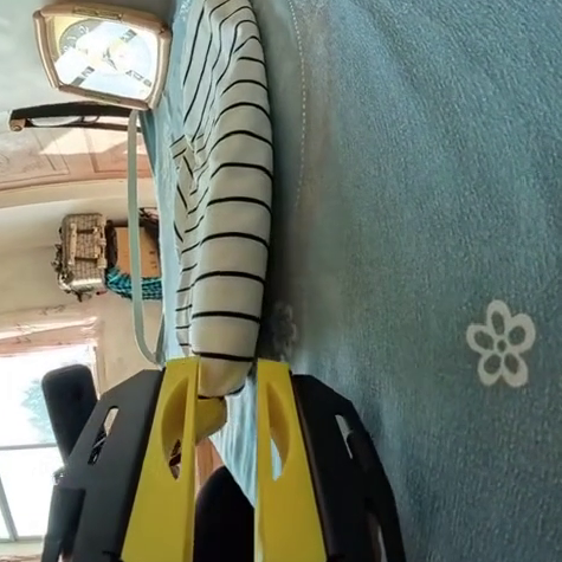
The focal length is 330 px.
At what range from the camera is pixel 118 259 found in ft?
10.223

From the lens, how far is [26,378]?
3.474 m

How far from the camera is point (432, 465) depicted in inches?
5.02

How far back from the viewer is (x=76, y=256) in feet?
9.106

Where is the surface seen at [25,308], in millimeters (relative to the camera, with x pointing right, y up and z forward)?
(-3135, -164, 3335)

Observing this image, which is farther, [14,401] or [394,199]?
[14,401]

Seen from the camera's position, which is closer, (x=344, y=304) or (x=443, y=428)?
(x=443, y=428)

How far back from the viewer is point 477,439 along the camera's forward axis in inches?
4.33

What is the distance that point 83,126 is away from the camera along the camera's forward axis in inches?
61.14

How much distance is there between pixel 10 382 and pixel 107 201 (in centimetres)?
296.7

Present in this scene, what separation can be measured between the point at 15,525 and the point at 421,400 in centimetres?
621.9

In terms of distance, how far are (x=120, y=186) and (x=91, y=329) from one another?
6.389 ft

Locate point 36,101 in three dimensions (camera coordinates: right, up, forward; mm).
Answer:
(-1105, 967, 1250)

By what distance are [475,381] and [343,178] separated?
0.143 meters

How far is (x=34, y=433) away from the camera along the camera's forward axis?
11.310 ft

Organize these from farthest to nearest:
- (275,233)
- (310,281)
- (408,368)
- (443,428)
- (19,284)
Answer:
1. (19,284)
2. (275,233)
3. (310,281)
4. (408,368)
5. (443,428)

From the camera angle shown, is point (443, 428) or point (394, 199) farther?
point (394, 199)

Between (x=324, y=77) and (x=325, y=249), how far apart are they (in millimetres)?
123

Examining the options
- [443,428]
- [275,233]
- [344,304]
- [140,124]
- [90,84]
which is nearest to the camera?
[443,428]

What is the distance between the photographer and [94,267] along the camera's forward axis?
2.861 meters

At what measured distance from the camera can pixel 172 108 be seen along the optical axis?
967 millimetres

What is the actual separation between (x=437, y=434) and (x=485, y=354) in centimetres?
4.3

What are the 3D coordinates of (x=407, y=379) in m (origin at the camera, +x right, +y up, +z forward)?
(0.063, -0.044, 0.152)
